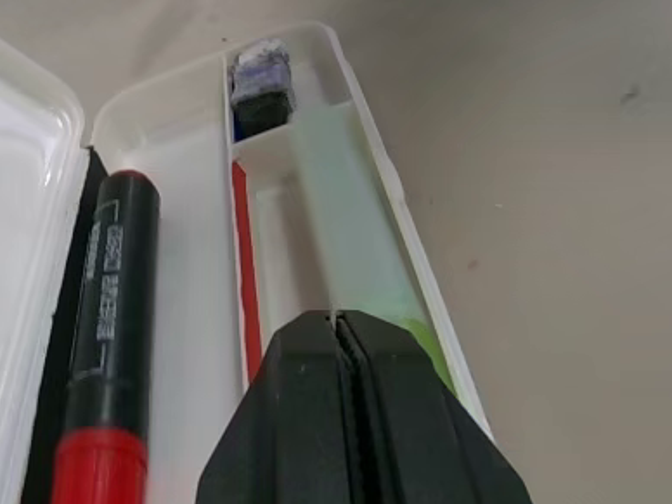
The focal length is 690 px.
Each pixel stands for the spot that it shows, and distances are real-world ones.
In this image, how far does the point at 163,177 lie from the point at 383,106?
7.6 cm

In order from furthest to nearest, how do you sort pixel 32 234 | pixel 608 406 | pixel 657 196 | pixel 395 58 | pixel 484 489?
1. pixel 395 58
2. pixel 32 234
3. pixel 657 196
4. pixel 608 406
5. pixel 484 489

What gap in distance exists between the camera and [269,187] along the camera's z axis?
0.649 ft

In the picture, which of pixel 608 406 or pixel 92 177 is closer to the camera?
pixel 608 406

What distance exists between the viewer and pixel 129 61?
30.7 centimetres

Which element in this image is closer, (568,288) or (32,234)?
(568,288)

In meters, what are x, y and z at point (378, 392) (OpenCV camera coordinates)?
(0.004, 0.015, 0.071)

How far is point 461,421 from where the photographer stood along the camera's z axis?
0.071 m

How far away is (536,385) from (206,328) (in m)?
0.081

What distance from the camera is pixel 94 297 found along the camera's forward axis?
0.160 metres

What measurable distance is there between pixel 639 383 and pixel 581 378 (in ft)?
0.033

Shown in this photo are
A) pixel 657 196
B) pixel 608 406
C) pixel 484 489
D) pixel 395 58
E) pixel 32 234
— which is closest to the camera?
pixel 484 489

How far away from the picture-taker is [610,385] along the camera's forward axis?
128 mm

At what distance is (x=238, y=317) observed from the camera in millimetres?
169

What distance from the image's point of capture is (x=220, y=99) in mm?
244

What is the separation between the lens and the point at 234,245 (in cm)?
17.2

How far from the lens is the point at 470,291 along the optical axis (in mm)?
153

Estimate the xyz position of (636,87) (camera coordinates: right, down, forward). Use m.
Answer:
(0.079, -0.043, 0.186)

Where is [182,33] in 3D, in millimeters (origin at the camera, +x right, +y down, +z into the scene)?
(-70, -99, 309)

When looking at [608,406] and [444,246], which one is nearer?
[608,406]

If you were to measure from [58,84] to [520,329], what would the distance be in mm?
181

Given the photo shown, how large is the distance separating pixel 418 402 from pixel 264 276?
0.357 ft

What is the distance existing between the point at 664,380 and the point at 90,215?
0.153m
